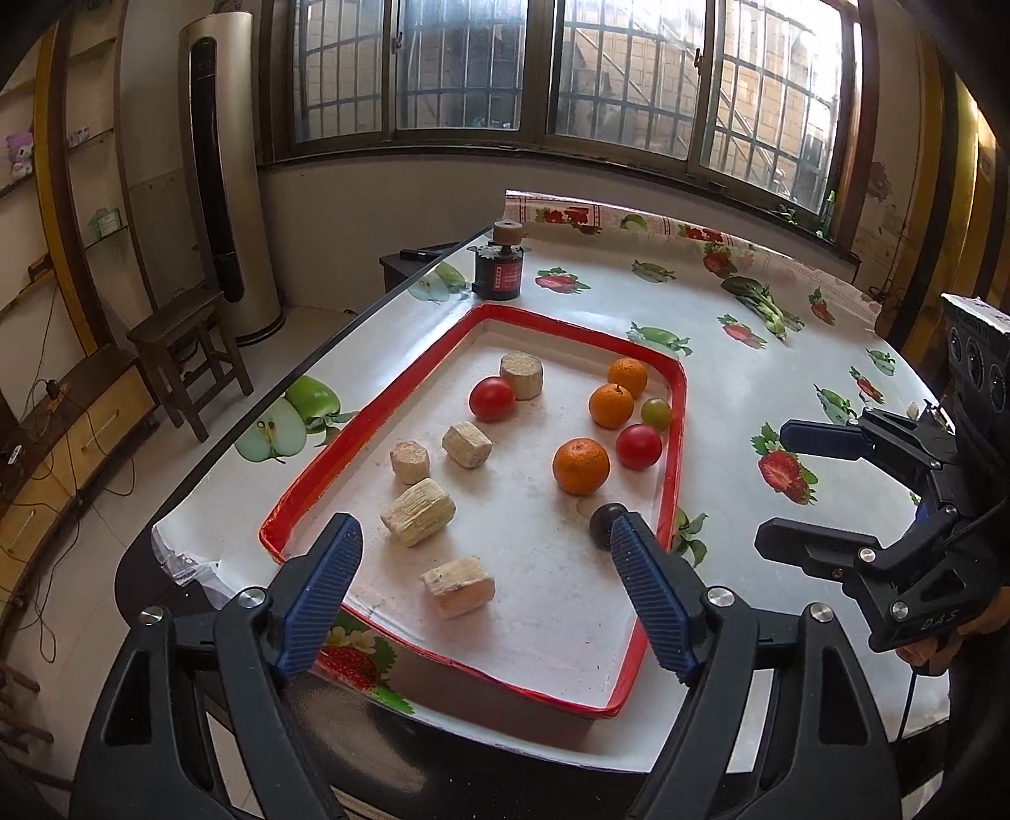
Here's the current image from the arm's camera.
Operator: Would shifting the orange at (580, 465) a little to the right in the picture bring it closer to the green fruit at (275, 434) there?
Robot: no
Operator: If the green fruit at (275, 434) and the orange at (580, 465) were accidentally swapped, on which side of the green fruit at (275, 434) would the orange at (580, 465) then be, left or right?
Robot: left
